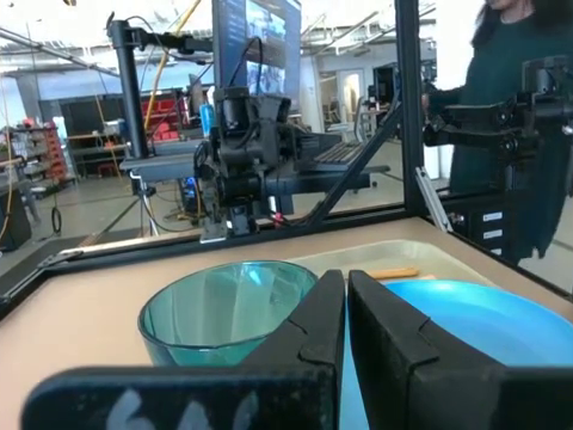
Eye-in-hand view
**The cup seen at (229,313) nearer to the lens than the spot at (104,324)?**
yes

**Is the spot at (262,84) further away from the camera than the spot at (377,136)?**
yes

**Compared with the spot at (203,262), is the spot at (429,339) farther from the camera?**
no

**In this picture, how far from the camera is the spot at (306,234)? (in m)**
around 0.81 metres

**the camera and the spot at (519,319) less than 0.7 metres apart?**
yes

